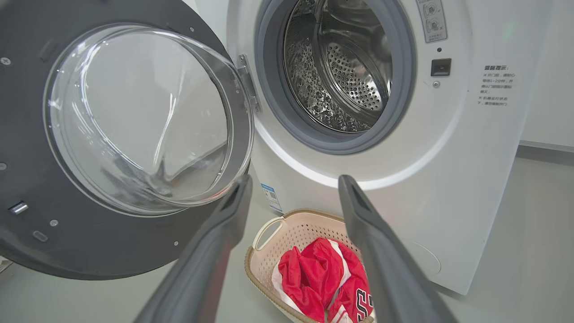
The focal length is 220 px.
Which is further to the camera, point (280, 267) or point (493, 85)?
point (280, 267)

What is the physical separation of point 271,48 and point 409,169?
1.232 feet

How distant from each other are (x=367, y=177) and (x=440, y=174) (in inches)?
5.46

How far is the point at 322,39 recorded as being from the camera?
0.756 meters

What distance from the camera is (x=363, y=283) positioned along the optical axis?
0.480m

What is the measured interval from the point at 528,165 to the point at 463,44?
2.752 feet

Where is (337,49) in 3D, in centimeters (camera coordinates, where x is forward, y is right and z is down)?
(75.3, 18.0, -44.9)

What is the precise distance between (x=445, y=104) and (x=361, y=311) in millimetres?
414

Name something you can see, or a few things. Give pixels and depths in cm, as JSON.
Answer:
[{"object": "drum", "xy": [340, 76], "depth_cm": 78.1}]

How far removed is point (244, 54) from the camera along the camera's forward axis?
0.499 meters

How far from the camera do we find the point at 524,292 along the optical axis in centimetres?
44.6

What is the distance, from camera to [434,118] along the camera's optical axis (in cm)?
32.0

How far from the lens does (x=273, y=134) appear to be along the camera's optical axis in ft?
1.921

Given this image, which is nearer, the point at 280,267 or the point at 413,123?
the point at 413,123

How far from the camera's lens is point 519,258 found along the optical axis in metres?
0.506

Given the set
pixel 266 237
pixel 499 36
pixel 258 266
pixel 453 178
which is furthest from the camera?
pixel 266 237

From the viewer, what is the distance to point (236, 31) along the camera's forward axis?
0.479 meters

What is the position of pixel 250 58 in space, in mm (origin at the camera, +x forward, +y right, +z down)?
(497, -81, -276)
